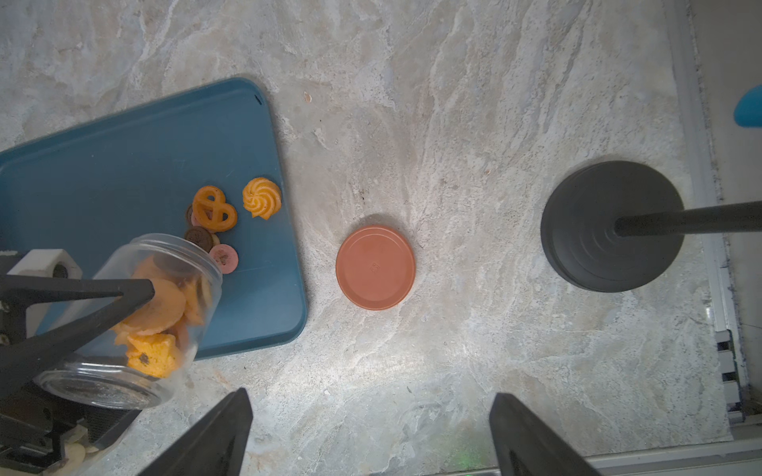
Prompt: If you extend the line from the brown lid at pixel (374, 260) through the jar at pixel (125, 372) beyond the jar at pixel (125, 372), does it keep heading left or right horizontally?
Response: left

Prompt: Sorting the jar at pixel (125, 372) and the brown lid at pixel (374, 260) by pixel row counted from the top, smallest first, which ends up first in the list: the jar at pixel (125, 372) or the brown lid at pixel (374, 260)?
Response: the brown lid

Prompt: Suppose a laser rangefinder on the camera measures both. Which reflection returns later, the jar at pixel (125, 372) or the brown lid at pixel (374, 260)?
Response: the brown lid

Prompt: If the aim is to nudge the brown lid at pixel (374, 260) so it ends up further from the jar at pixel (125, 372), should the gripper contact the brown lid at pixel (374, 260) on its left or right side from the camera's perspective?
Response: left

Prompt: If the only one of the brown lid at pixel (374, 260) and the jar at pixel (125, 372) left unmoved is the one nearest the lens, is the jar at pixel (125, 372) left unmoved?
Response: yes

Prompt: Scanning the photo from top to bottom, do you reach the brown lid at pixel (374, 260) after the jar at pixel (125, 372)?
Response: no

